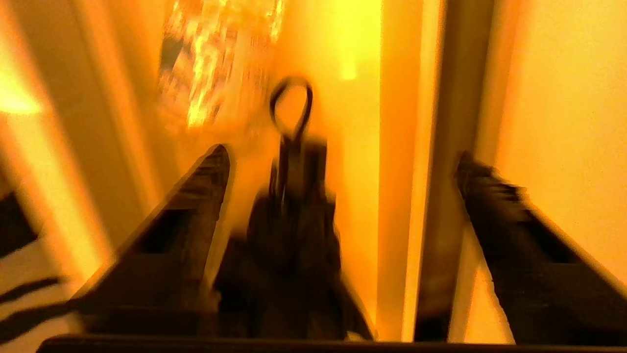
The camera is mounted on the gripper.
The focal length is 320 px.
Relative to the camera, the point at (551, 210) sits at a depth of 0.207 m.
